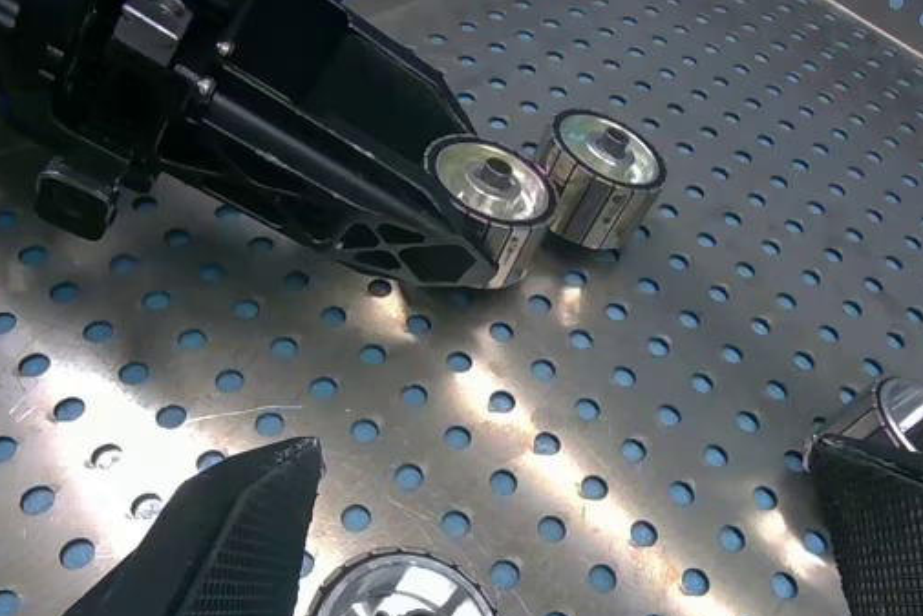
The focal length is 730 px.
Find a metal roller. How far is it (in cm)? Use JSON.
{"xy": [607, 176], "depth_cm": 19.8}
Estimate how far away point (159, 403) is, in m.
0.166
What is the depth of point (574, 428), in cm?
18.7
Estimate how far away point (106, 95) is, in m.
0.132
